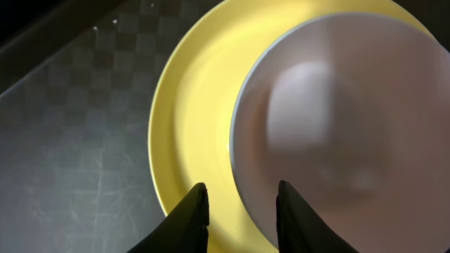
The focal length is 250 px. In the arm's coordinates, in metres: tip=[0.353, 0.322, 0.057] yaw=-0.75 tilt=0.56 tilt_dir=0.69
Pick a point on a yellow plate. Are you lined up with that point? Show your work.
Yellow plate: at (192, 105)
Where the gripper would land: (229, 180)
Gap right in the picture ≈ -0.022 m
Gap up in the picture ≈ 0.045 m
Picture right, in the arm's axes = (cos(yaw), sin(yaw)) = (cos(-0.75), sin(-0.75)) = (0.732, -0.682)
Picture up, in the arm's axes = (-sin(yaw), cos(yaw)) = (0.682, 0.732)
Move = gap right · picture right + gap up · picture up = -0.022 · (0.732, -0.682) + 0.045 · (0.682, 0.732) = (0.015, 0.048) m
Goal = tip + move = (0.353, 0.322) + (0.015, 0.048) = (0.368, 0.370) m
Length of the move = √(0.015² + 0.048²) = 0.050 m
Lined up (within 0.02 m)? 0.050 ≥ 0.02, so no
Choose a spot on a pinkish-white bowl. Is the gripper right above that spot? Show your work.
Pinkish-white bowl: at (357, 120)
Where the gripper would land: (229, 180)
Gap right in the picture ≈ 0.063 m
Gap up in the picture ≈ 0.034 m
Picture right, in the arm's axes = (cos(yaw), sin(yaw)) = (cos(-0.75), sin(-0.75)) = (0.732, -0.682)
Picture up, in the arm's axes = (-sin(yaw), cos(yaw)) = (0.682, 0.732)
Move = gap right · picture right + gap up · picture up = 0.063 · (0.732, -0.682) + 0.034 · (0.682, 0.732) = (0.069, -0.018) m
Goal = tip + move = (0.353, 0.322) + (0.069, -0.018) = (0.422, 0.304) m
Length of the move = √(0.069² + (-0.018)²) = 0.071 m
Lined up (within 0.02 m)? 0.071 ≥ 0.02, so no
